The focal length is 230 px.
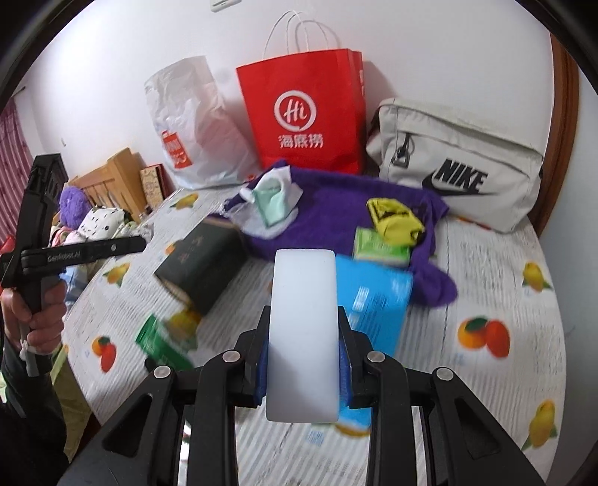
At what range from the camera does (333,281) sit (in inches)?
3.96

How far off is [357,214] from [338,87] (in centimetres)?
23.1

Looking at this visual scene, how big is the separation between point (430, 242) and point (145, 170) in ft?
3.420

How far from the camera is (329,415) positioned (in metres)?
0.076

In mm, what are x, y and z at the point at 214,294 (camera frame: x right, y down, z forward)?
(-118, 52, 285)

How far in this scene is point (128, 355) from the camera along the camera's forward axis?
23.8cm

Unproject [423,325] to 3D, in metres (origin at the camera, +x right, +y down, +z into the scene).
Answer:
(0.137, 0.081, 0.230)

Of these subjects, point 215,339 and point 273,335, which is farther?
point 215,339

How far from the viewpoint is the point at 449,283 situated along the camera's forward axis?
24.2cm

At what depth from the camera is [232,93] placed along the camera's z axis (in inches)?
18.86

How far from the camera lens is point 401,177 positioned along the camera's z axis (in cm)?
36.6

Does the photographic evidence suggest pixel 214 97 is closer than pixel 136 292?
No

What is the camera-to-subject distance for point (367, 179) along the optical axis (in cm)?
39.2

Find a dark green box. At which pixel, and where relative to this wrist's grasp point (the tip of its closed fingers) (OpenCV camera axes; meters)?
[202,265], offset (-0.124, -0.022, 0.132)

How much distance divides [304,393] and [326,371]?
0.013m

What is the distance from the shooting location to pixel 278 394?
0.266 feet

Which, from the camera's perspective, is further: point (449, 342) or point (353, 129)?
point (353, 129)

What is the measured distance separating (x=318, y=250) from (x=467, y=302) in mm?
245

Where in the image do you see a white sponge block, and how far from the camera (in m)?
(304,329), 0.092 m
